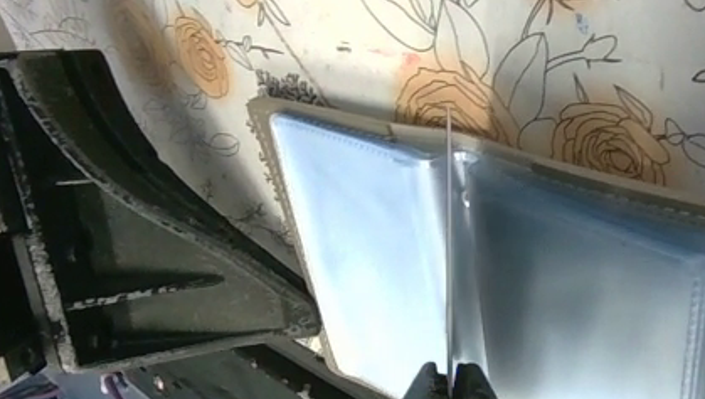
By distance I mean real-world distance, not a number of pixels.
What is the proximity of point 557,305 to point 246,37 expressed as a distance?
0.121m

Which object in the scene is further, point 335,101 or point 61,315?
point 61,315

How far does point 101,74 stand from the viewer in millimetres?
266

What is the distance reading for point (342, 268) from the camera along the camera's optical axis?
217mm

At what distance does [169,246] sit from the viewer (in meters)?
0.246

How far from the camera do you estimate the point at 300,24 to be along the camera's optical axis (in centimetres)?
19.8

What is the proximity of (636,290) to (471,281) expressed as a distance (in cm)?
4.7

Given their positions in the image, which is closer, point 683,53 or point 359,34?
point 683,53

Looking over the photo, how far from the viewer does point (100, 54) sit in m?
0.269

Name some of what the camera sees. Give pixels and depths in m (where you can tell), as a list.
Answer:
- wallet (594, 313): 0.146 m
- thin clear leaf (450, 246)

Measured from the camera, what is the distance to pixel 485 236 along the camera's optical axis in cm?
16.5

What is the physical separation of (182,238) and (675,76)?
0.165m

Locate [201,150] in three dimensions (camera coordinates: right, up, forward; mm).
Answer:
(-53, 17, 278)

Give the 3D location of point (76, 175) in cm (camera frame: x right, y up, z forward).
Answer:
(-8.4, 0.6, 24.0)

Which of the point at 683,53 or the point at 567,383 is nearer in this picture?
the point at 683,53

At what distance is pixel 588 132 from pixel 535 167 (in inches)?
0.62

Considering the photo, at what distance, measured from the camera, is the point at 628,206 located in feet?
0.451

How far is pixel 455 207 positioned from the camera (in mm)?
170
